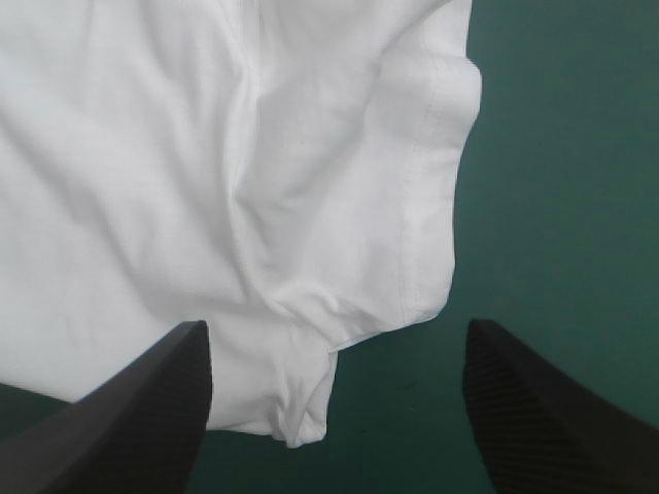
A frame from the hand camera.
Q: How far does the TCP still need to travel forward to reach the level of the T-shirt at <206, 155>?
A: Around 0.124 m to go.
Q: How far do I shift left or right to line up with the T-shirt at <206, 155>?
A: Probably 0.057 m to the left.
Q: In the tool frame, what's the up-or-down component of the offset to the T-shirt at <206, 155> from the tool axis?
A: I'd say 0.020 m up.
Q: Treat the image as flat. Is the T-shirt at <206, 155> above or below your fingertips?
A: The T-shirt at <206, 155> appears above the fingertips in the image.
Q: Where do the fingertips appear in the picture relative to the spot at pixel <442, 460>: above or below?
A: In the picture, the fingertips are above the spot at pixel <442, 460>.
